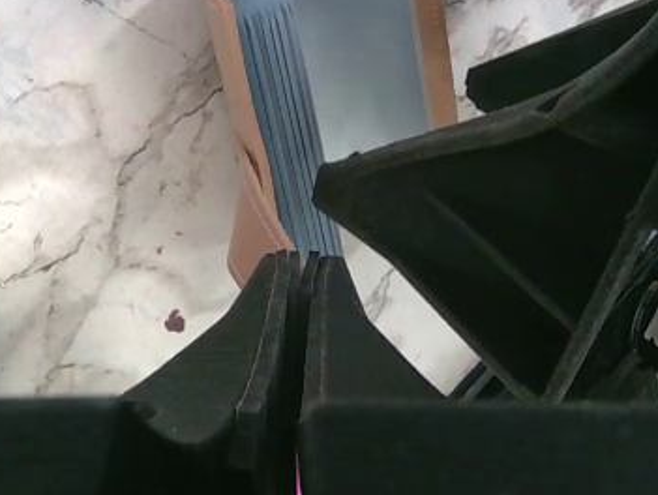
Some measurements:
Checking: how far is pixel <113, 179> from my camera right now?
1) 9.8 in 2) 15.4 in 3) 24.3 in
1
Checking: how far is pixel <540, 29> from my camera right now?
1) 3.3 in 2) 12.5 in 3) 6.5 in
2
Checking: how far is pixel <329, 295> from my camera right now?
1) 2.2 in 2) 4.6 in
2
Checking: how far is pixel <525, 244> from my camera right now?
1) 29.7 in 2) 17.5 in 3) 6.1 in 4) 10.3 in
3
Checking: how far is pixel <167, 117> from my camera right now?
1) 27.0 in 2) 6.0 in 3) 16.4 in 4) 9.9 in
4
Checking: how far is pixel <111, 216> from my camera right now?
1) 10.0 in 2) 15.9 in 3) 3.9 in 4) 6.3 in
1
